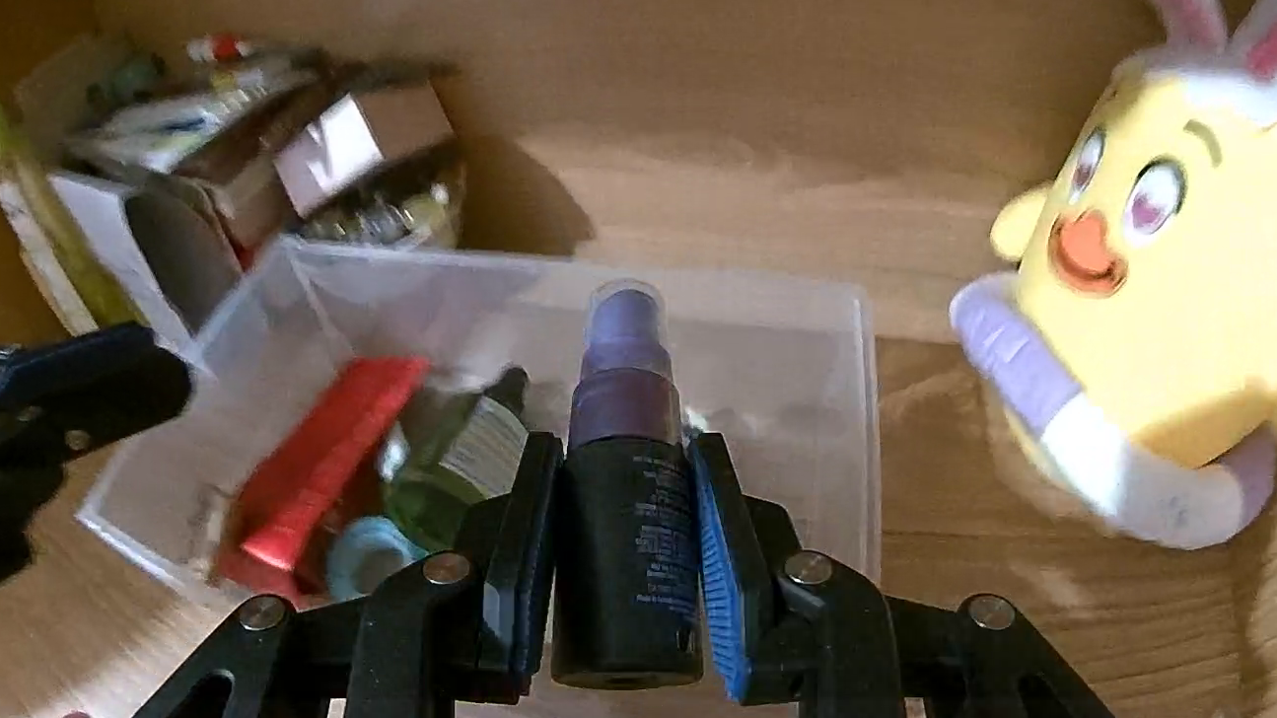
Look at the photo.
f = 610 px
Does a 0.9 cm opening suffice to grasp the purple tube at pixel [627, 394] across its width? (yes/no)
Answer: no
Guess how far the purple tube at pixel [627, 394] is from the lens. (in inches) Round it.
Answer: 5
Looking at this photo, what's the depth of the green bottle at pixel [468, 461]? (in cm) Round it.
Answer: 19
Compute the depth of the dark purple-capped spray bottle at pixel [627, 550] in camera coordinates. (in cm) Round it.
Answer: 9
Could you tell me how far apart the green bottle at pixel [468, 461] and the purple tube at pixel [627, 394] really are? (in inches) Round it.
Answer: 4
